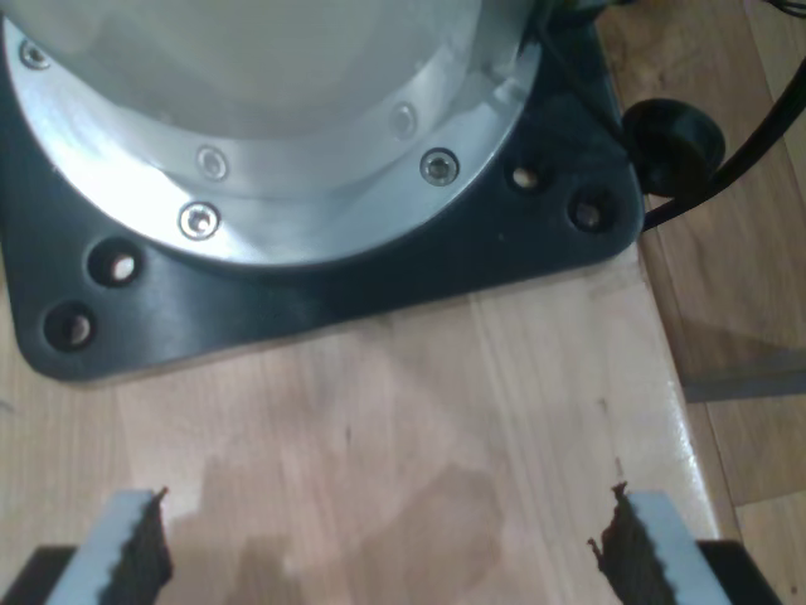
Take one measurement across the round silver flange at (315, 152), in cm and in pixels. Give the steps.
Actual size ~ 9.8 cm
Opposite edges: (37, 138), (488, 162)
Size in the image = sqrt((488 - 37)**2 + (162 - 138)**2) = 452 px
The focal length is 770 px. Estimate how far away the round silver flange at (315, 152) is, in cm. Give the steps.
Depth = focal length * actual size / size in the image = 770 * 9.8 / 452 = 16.7 cm
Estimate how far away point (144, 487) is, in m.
0.172
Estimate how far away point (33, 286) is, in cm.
17.3
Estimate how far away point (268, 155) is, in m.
0.155
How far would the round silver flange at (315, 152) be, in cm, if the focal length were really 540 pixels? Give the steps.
Depth = focal length * actual size / size in the image = 540 * 9.8 / 452 = 11.7 cm
